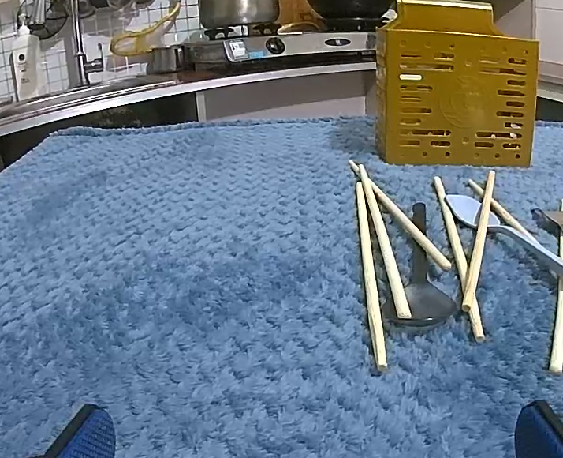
* **the spot at pixel <520, 429> depth from viewpoint:** 10.1 centimetres
* **relative depth the spot at pixel <146, 91> wrt the spot at pixel <526, 441>:** 98.5 centimetres
* **the spot at pixel <115, 163> or the spot at pixel <20, 99> nearer camera:** The spot at pixel <115, 163>
* **distance from camera to the spot at pixel <218, 7>:** 131.7 centimetres
* **the spot at pixel <126, 388> observed depth:** 19.4 centimetres
